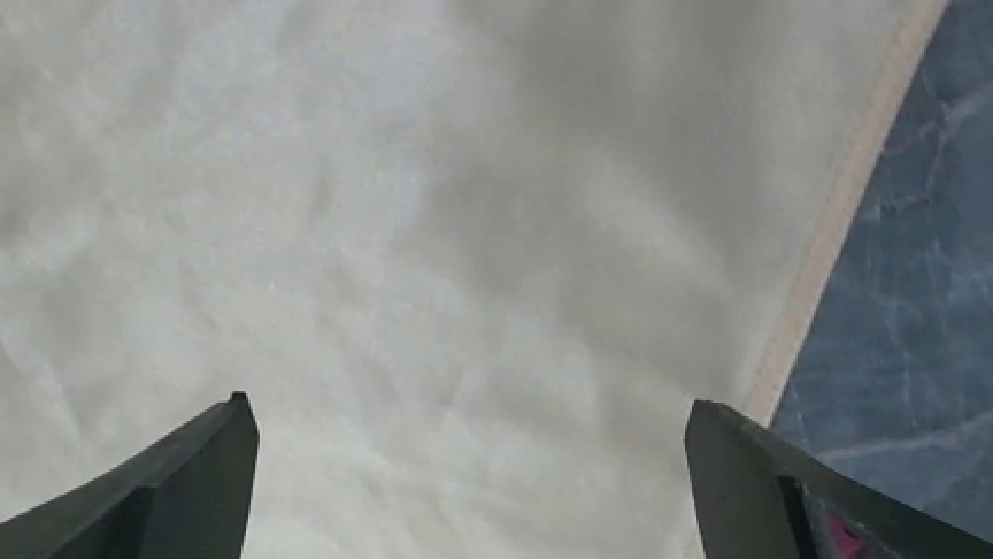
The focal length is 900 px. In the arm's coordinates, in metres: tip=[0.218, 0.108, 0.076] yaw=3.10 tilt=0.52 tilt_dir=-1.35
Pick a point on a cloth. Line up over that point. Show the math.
Cloth: pixel (421, 95)
Going straight down, the gripper lands at: (513, 280)
Gap right in the image ≈ -0.020 m
Gap up in the image ≈ 0.042 m
Image right, in the arm's axes = (cos(yaw), sin(yaw)) = (cos(3.10), sin(3.10)) = (-0.999, 0.042)
Image up, in the arm's axes = (-sin(yaw), cos(yaw)) = (-0.042, -0.999)
Move = gap right · image right + gap up · image up = -0.020 · (-0.999, 0.042) + 0.042 · (-0.042, -0.999) = (0.018, -0.043) m
Goal = tip + move = (0.218, 0.108) + (0.018, -0.043) = (0.236, 0.065) m
Length of the move = √(0.018² + (-0.043)²) = 0.047 m
Already lined up (within 0.02 m)? 0.047 ≥ 0.02, so no
